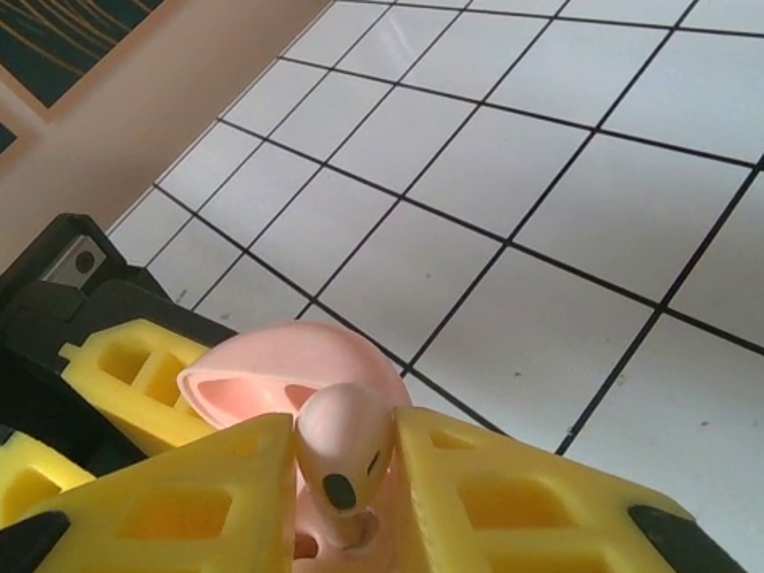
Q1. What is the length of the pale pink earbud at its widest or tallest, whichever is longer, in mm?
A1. 23 mm

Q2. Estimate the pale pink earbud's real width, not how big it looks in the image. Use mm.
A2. 12 mm

